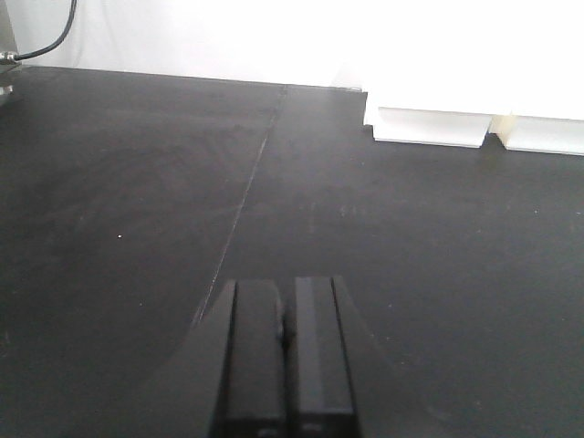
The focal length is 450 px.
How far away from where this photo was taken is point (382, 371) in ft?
0.251

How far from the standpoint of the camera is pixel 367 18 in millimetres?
693

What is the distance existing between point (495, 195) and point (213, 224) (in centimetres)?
28.9

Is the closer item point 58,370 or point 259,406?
point 259,406

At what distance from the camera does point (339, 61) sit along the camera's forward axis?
732 millimetres

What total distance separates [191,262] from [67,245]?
0.107m

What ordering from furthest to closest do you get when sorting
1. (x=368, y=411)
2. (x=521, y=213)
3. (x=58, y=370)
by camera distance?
1. (x=521, y=213)
2. (x=58, y=370)
3. (x=368, y=411)

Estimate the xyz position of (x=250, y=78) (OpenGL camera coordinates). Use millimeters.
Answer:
(-52, 207, -763)

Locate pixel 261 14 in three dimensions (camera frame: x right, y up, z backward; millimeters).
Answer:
(-31, 293, -710)

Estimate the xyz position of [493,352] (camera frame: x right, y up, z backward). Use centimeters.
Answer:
(13.9, -10.1, -29.5)

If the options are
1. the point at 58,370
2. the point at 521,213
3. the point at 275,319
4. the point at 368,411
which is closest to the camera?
the point at 368,411

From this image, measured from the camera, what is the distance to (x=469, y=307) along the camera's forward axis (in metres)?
0.329

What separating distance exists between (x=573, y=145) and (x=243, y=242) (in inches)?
16.64

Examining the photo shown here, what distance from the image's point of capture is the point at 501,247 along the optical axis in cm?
39.0

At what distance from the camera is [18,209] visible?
41.5 centimetres

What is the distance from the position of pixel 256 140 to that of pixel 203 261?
0.238m

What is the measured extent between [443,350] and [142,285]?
8.56 inches

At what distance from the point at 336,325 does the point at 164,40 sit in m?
0.750

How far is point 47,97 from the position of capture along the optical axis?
65.5 centimetres

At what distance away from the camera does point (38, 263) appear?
354mm

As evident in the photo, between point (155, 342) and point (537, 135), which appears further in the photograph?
point (537, 135)

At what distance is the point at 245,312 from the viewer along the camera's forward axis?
9.6cm

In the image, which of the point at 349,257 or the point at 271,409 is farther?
the point at 349,257
